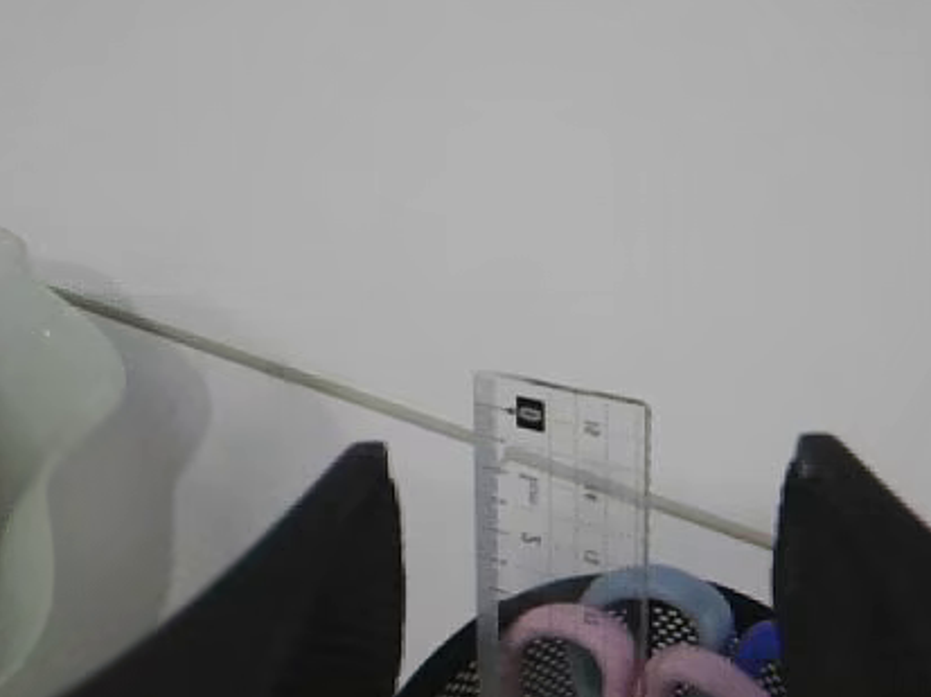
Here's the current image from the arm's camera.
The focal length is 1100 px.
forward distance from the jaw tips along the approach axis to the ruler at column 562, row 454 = 3.5 cm
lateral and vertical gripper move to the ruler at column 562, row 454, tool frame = 0.3 cm left and 2.3 cm down
